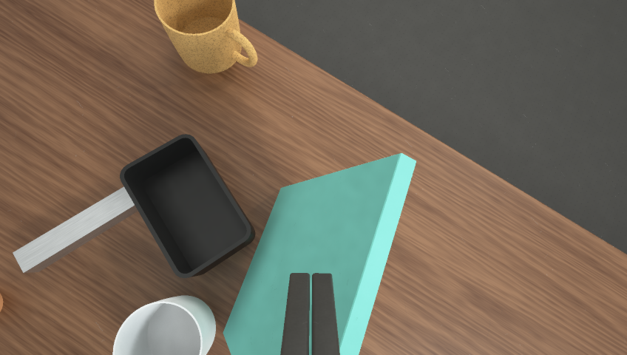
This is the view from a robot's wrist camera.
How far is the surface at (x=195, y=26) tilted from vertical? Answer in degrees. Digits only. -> 90
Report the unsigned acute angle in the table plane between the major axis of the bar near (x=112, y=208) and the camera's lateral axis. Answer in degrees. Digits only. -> 35
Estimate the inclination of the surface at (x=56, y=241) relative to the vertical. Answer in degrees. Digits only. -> 90
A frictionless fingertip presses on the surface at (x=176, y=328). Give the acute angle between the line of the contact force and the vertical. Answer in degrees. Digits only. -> 0
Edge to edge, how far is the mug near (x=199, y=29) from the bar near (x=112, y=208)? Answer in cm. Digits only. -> 16
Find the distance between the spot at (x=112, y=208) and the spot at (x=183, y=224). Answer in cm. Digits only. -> 7
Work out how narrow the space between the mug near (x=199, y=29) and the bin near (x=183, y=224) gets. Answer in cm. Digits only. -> 10
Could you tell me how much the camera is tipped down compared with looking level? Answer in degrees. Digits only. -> 76
